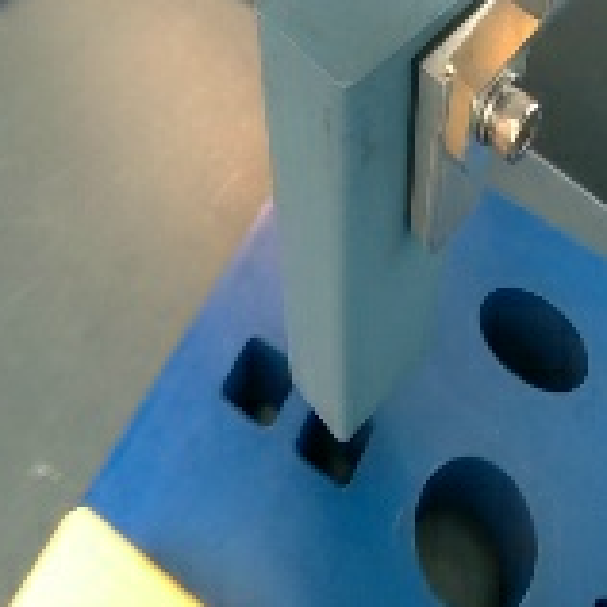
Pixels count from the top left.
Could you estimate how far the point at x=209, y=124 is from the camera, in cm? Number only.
34.8
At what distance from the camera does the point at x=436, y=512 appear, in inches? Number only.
10.1
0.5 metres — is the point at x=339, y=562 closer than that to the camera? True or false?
true
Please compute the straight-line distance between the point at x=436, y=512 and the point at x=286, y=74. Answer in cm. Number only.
18.5
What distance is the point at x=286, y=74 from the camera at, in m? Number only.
0.116
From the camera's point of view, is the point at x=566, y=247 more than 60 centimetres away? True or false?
false
